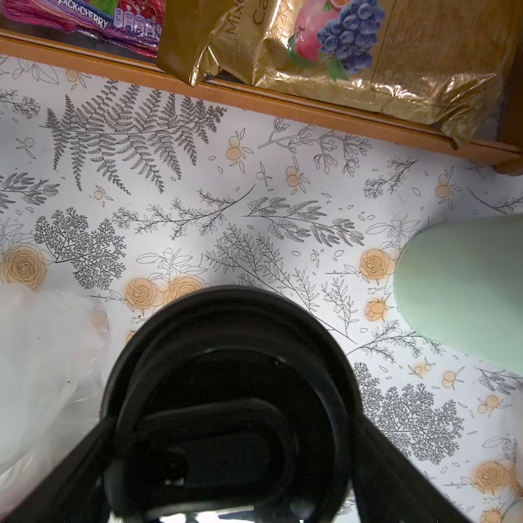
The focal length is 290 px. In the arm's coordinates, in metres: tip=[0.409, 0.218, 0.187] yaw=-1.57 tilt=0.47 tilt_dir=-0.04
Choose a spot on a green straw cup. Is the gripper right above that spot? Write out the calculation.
Green straw cup: pixel (509, 287)
Going straight down, the gripper lands at: (232, 430)
Gap right in the picture ≈ 0.155 m
Gap up in the picture ≈ 0.040 m
Picture right, in the arm's axes = (cos(yaw), sin(yaw)) = (cos(-1.57), sin(-1.57)) = (0.001, -1.000)
Picture up, in the arm's axes = (-sin(yaw), cos(yaw)) = (1.000, 0.001)
Move = gap right × picture right + gap up × picture up = 0.155 × (0.001, -1.000) + 0.040 × (1.000, 0.001) = (0.040, -0.155) m
New position = tip + move = (0.409, 0.218) + (0.040, -0.155) = (0.449, 0.063) m
Length of the move = √(0.040² + (-0.155)²) = 0.160 m
Lined up (within 0.02 m)? 0.160 ≥ 0.02, so no
